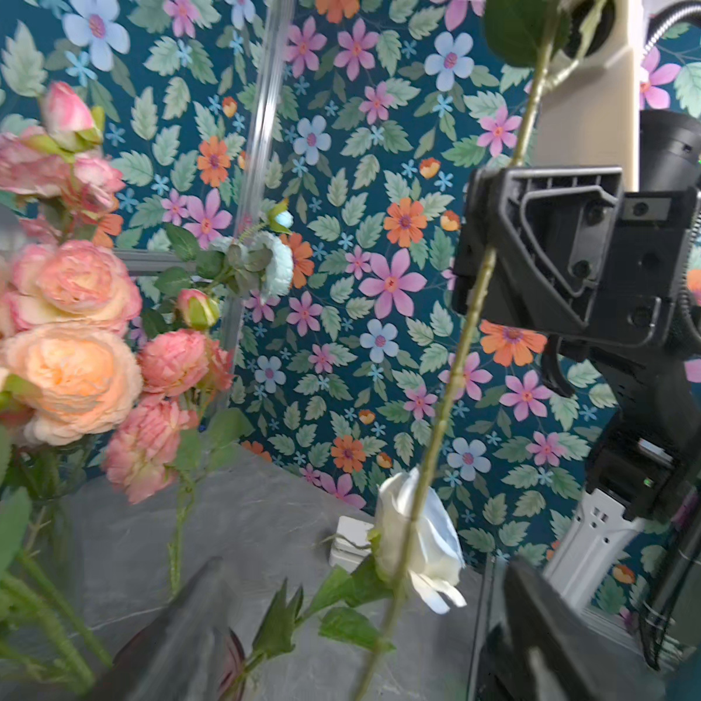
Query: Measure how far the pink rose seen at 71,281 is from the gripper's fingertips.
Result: 284 millimetres
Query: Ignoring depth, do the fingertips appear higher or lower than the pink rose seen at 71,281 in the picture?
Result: lower
